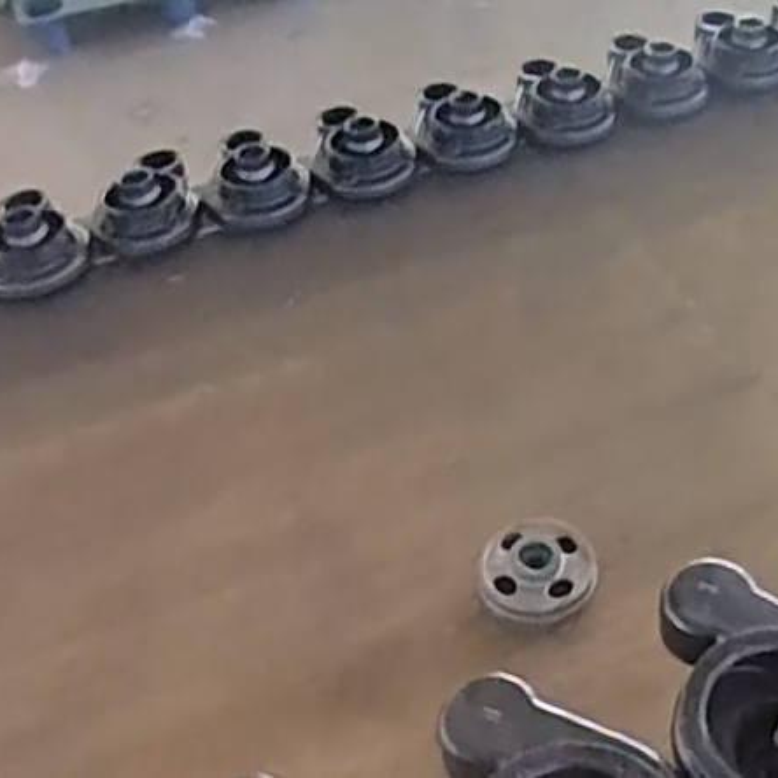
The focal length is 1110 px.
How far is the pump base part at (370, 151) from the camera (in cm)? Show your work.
Edges: (314, 156), (416, 156)
Actual span: about 12.1 cm
Apparent span = 416 - 314 = 102 px
Depth = focal length * actual span / apparent span = 1110 * 12.1 / 102 = 131.7 cm
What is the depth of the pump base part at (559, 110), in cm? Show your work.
Edges: (515, 106), (615, 106)
Actual span: about 12.4 cm
Apparent span = 615 - 515 = 100 px
Depth = focal length * actual span / apparent span = 1110 * 12.4 / 100 = 137.6 cm
